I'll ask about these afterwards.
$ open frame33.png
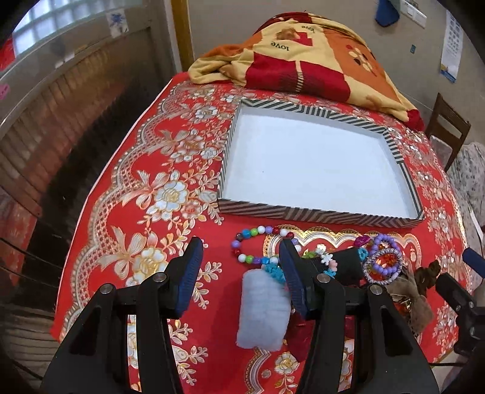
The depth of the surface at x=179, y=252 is 212mm.
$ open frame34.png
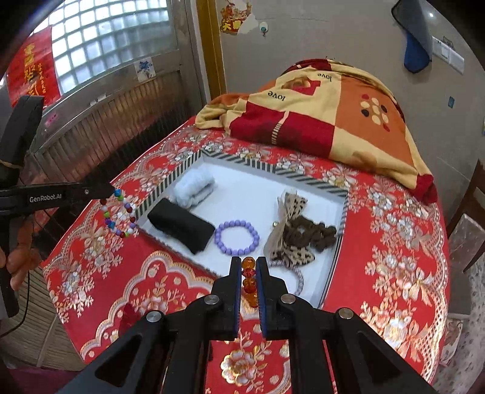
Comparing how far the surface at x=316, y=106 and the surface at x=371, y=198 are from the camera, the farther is the surface at x=316, y=106.
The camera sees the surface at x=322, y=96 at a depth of 433mm.
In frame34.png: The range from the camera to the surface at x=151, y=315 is 65mm.
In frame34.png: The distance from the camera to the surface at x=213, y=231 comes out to 303mm.
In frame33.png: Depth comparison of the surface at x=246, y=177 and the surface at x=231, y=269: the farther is the surface at x=246, y=177.
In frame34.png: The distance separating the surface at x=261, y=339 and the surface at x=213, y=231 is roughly 181mm.
